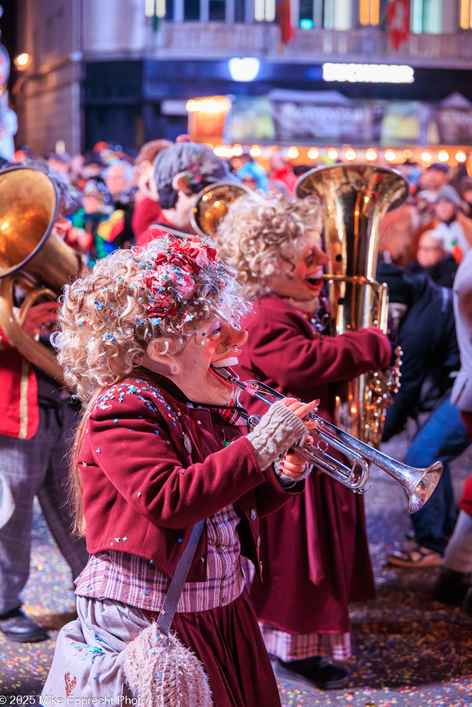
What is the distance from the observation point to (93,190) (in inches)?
300

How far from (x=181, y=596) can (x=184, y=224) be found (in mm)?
2162

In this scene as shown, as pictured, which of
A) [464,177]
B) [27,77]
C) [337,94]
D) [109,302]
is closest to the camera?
[109,302]

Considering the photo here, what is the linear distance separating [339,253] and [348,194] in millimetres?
238

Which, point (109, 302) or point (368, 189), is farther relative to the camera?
point (368, 189)

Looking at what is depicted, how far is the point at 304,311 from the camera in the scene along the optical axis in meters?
2.80

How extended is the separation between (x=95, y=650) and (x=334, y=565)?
1264 millimetres

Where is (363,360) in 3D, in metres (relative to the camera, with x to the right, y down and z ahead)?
(0.45, 0.02, 2.63)

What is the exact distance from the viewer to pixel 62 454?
10.2 ft

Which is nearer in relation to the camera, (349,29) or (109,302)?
(109,302)

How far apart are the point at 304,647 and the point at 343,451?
1.13 metres

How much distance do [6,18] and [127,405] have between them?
19.1ft

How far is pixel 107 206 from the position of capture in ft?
24.5

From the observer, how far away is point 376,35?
18141mm

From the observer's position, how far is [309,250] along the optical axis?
277 cm

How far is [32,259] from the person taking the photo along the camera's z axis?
2.79 metres

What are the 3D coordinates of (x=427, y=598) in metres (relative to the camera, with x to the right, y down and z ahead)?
(0.88, 1.13, 3.43)

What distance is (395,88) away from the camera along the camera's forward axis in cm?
1855

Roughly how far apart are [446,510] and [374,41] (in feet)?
54.5

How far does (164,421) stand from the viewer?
5.42 feet

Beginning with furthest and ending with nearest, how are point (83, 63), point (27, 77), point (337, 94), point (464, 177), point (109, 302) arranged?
1. point (337, 94)
2. point (83, 63)
3. point (464, 177)
4. point (27, 77)
5. point (109, 302)

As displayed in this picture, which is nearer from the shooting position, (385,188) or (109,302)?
(109,302)

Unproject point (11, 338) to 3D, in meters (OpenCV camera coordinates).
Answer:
(-0.84, -0.06, 2.80)
